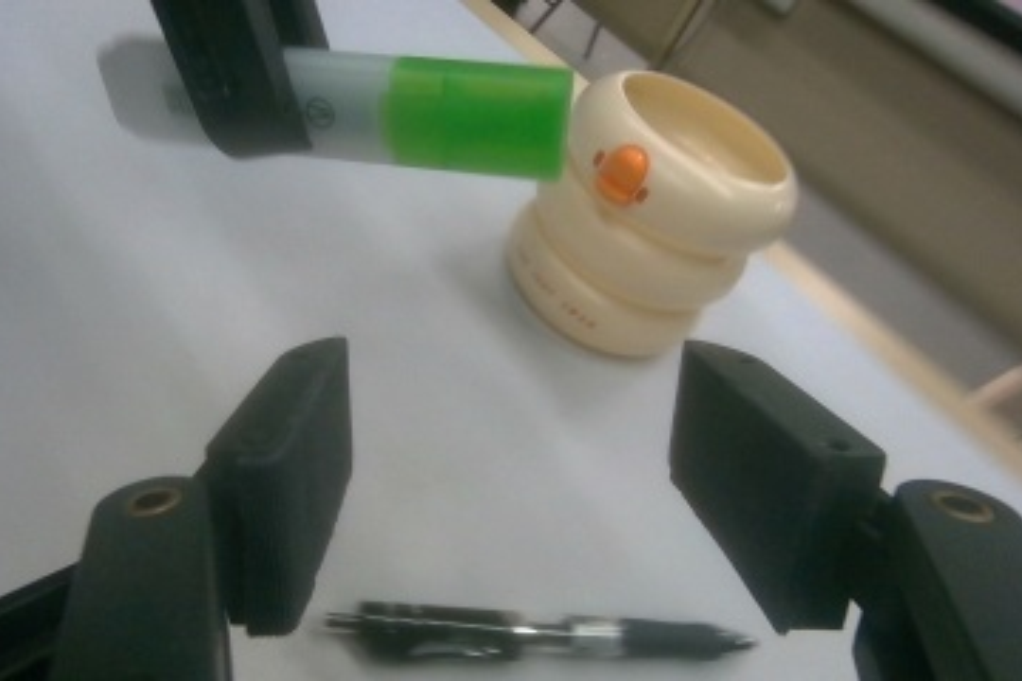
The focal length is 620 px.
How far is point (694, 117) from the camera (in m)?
0.288
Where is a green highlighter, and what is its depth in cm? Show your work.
Position in the image: (447, 114)
Opposite edges: (298, 102), (566, 124)
Size in the image = √((566 - 298)² + (124 - 102)²) = 269 px
Actual size ≈ 6.1 cm
Distance from the camera = focal length · actual size / size in the image = 620 · 6.1 / 269 = 14.1 cm
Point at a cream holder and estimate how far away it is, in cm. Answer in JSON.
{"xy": [640, 234], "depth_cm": 24.4}
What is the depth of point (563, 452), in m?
0.247
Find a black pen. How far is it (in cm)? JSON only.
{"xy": [404, 631], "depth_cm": 17.3}
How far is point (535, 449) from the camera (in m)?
0.243
